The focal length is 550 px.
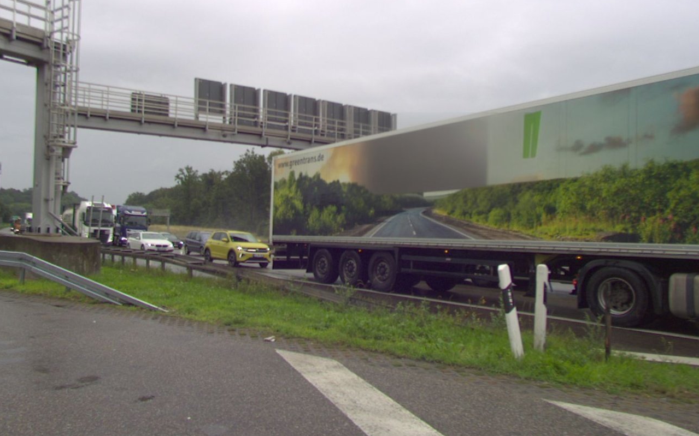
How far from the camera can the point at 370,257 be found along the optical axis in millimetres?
15128

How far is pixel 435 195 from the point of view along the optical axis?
41.6ft

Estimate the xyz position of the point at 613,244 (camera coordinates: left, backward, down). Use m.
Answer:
(-4.38, -9.57, 0.42)

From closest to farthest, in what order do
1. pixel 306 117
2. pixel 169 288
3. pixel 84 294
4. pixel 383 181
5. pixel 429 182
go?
pixel 84 294 → pixel 169 288 → pixel 429 182 → pixel 383 181 → pixel 306 117

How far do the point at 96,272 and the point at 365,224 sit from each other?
279 inches

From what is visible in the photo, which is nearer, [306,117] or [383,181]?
[383,181]

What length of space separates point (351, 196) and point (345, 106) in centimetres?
1700

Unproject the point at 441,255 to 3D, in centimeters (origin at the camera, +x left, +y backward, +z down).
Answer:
(-211, -1294, 84)

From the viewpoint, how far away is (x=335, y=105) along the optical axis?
1219 inches

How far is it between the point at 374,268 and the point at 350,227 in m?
1.39

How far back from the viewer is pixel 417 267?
14037mm

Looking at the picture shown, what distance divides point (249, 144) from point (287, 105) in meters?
3.77

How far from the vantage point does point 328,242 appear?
15.8 meters

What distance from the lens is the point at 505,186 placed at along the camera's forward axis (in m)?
11.3

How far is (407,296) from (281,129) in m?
17.2

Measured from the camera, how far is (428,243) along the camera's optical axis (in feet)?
41.9

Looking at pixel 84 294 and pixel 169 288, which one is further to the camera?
pixel 169 288

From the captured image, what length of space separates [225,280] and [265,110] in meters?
15.4

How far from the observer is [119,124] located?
22358mm

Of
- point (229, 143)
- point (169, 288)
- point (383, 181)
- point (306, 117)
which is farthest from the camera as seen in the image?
point (306, 117)

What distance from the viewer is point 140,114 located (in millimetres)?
23192

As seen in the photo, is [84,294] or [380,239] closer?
[84,294]

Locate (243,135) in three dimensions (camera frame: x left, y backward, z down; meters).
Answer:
(5.15, -26.09, -3.92)
